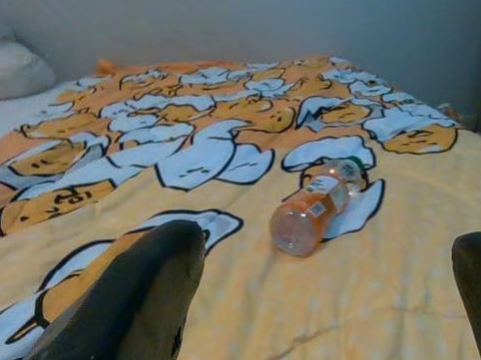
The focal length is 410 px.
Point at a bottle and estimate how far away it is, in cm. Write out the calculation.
Pixel: (300, 219)
Opposite edges: (300, 189), (335, 216)
Apparent span = √((335 − 300)² + (216 − 189)²) = 44 px
Physical span ≈ 4.5 cm
Distance from the camera = focal length × physical span ÷ apparent span = 410 × 4.5 ÷ 44 = 41.9 cm
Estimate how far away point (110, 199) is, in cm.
49.8
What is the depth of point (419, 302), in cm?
33.0
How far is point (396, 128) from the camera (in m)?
0.66
